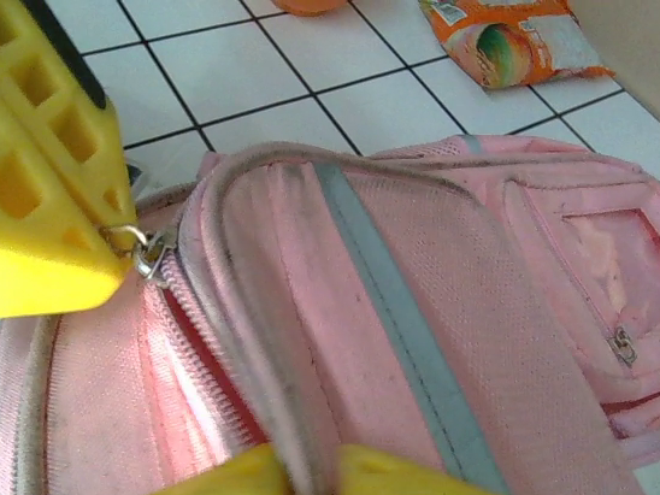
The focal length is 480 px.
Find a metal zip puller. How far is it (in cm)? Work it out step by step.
Location: (622, 343)
Opposite edges: (614, 334), (635, 360)
Span in the image = √((635 - 614)² + (360 - 334)²) = 33 px
Physical span ≈ 1.4 cm
Depth = focal length · physical span / span in the image = 480 · 1.4 / 33 = 20.4 cm
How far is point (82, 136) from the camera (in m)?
0.103
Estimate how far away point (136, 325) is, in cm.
11.3
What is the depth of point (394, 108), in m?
0.389
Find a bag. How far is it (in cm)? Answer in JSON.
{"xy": [420, 304], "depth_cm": 13.7}
